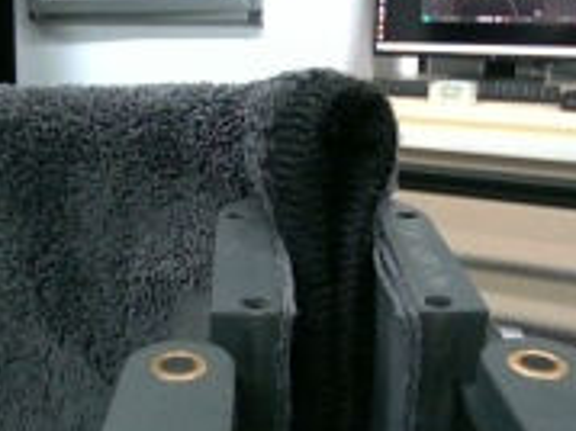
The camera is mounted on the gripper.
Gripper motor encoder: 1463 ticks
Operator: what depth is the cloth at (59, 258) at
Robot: 13.5 centimeters
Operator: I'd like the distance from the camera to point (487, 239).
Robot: 144.6 centimeters
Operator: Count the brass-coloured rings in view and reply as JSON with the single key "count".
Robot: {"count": 2}
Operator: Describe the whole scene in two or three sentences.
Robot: A fluffy dark grey cloth is pinched between two grey gripper jaws, with a fold of it bulging up above them. Behind it, part of a monitor is visible at the upper right above a pale desk, against a white wall.
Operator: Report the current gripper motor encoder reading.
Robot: The gripper motor encoder reads 1463 ticks.
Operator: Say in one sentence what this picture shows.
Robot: A gripper is holding a folded piece of dark, fluffy fabric, with a desk and part of a screen in the background.
